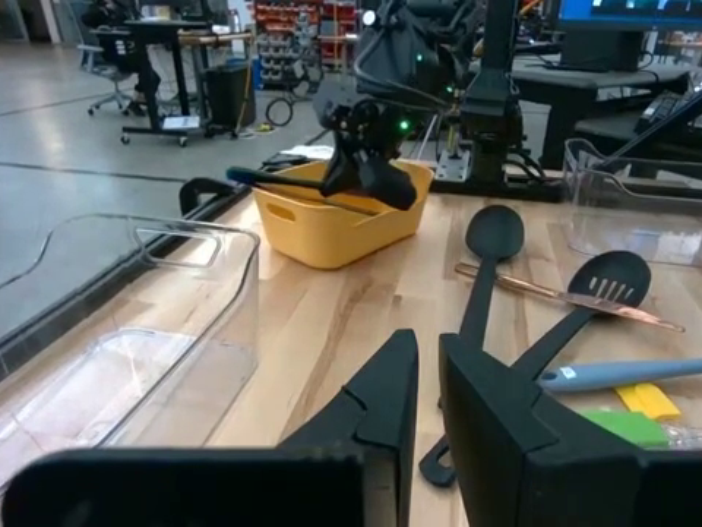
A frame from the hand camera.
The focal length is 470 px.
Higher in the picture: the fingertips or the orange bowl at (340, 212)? the orange bowl at (340, 212)
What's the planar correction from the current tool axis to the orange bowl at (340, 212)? left: 6.0 cm; down: 6.5 cm
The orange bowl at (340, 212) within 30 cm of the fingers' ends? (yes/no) no
